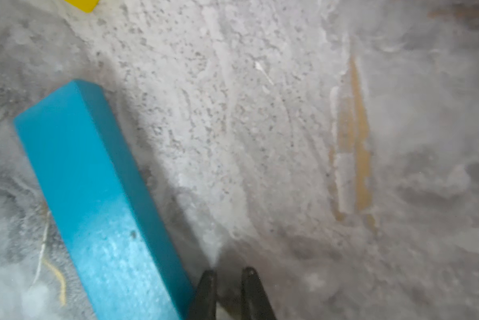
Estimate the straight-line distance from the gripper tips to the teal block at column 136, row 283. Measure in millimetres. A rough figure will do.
Close to 33 millimeters.

